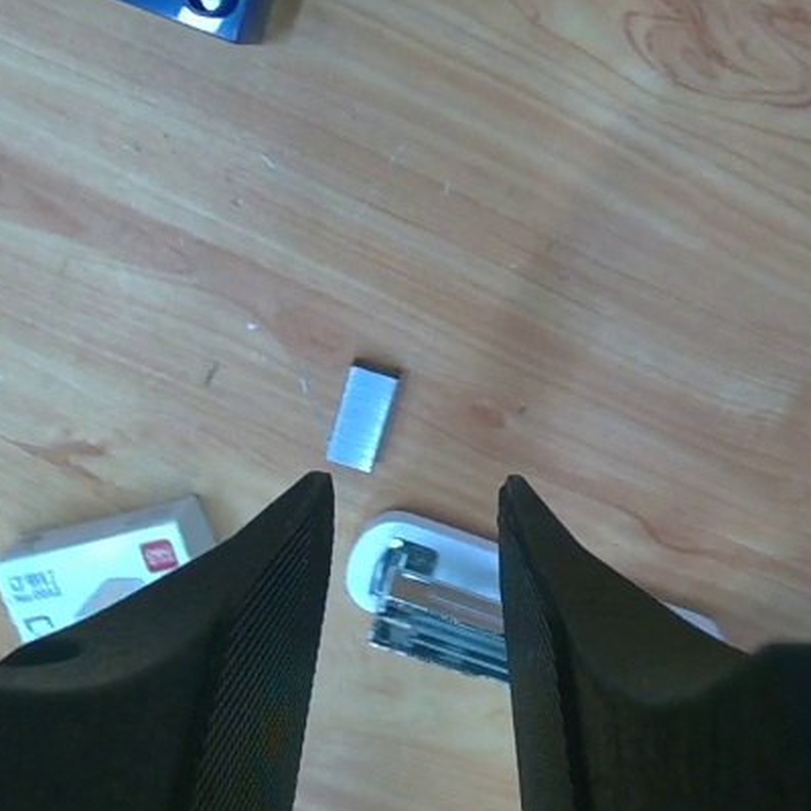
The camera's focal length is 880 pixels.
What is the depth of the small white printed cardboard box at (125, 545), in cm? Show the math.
True span ≈ 5.7 cm
Edge pixels: (3, 601), (202, 510)
Span in pixels = √((202 − 3)² + (601 − 510)²) = 219 px
Depth = focal length × true span ÷ span in pixels = 880 × 5.7 ÷ 219 = 22.9 cm
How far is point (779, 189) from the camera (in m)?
0.201
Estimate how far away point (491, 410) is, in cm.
22.3
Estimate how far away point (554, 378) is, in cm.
21.9
